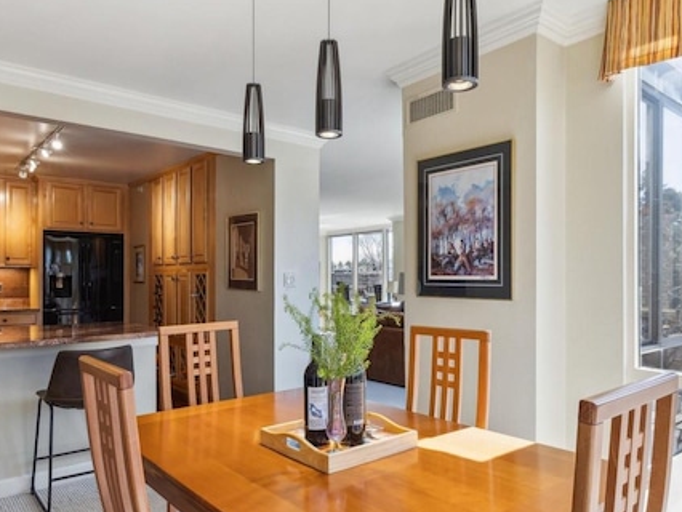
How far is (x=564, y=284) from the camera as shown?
2663mm

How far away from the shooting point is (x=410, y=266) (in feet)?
10.4

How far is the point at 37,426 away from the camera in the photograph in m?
2.97

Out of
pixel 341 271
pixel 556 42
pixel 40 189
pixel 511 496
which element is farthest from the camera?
pixel 341 271

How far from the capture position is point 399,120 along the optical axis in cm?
420

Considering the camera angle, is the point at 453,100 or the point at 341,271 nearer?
the point at 453,100

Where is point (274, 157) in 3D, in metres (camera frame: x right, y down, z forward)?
(-0.54, -0.79, 4.39)

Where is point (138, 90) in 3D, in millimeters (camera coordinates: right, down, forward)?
(-1296, -1050, 3515)

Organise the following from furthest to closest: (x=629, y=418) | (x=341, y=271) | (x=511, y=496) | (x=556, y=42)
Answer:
(x=341, y=271)
(x=556, y=42)
(x=511, y=496)
(x=629, y=418)

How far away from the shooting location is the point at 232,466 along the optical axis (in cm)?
144

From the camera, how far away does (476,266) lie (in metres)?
2.77

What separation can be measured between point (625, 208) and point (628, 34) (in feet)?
2.49

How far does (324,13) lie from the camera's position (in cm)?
259

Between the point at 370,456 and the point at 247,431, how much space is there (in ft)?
1.58

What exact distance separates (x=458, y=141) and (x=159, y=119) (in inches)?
81.1

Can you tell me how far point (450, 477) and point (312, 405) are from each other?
0.43 meters

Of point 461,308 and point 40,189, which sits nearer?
point 461,308

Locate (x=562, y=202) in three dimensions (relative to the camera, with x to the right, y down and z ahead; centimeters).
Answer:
(112, -26, 269)

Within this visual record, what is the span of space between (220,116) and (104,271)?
10.4 feet

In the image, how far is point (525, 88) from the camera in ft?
8.59

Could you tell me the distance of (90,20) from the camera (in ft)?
8.59

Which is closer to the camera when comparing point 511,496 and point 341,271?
point 511,496

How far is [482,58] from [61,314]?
5.12 m
